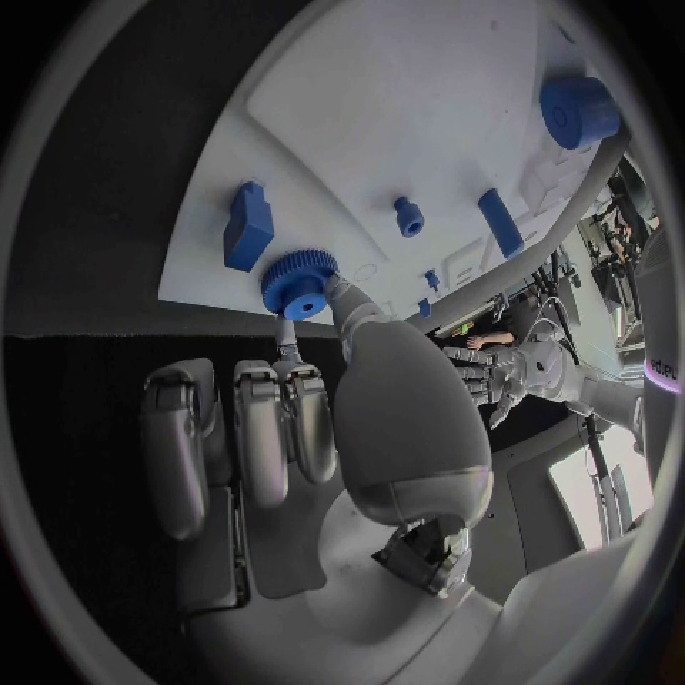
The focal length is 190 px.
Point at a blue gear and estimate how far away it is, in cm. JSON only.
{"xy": [293, 286], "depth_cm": 12.3}
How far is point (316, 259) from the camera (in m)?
0.117
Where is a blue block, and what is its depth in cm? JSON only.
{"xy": [249, 231], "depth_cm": 6.0}
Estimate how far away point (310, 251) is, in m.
0.117
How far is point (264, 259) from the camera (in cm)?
11.1
